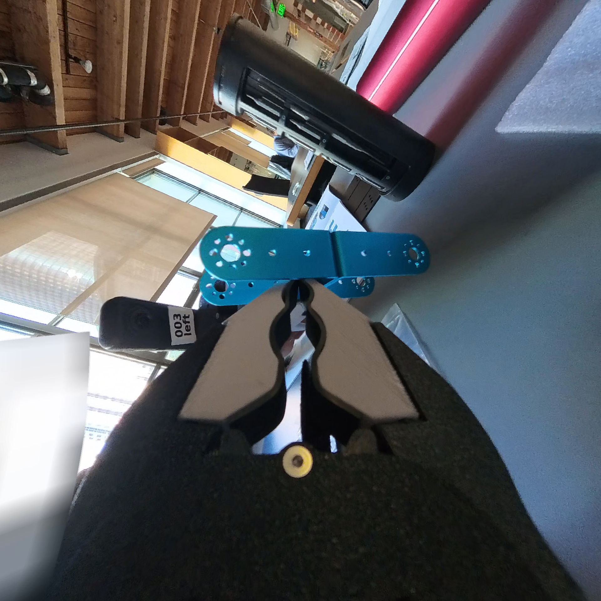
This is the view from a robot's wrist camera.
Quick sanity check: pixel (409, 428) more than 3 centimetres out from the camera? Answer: yes
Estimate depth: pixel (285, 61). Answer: 17.7 centimetres
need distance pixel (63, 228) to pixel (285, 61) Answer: 297.5 centimetres
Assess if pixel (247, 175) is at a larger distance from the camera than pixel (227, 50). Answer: yes
